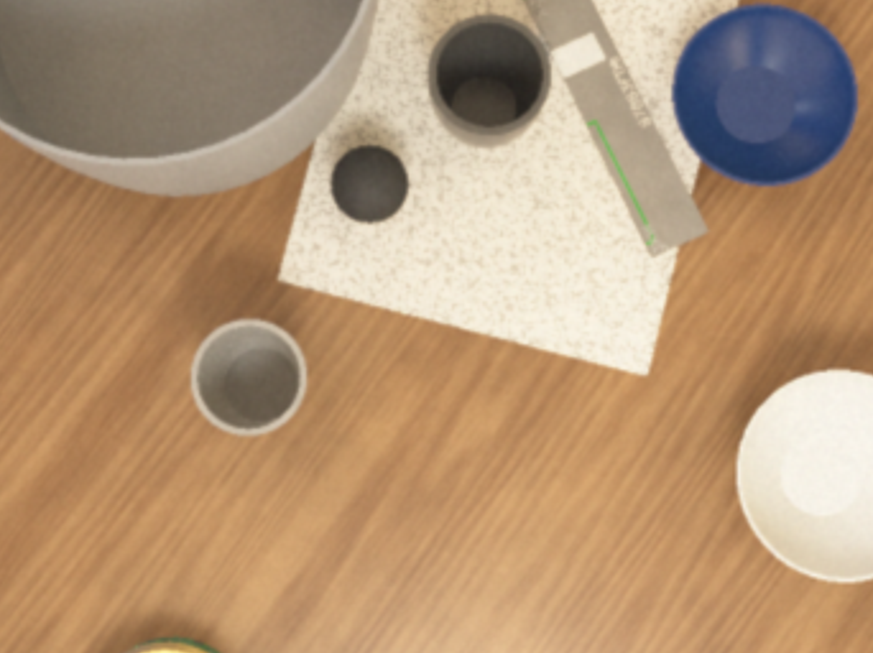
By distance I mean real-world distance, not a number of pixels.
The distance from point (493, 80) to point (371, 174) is 97 mm.
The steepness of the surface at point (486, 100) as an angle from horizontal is 0°.
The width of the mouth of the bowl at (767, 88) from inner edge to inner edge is 96 mm.
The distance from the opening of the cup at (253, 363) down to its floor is 66 mm.
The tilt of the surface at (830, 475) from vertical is 90°.
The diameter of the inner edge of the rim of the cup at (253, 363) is 52 mm.
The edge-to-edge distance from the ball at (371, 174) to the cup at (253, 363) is 76 mm.
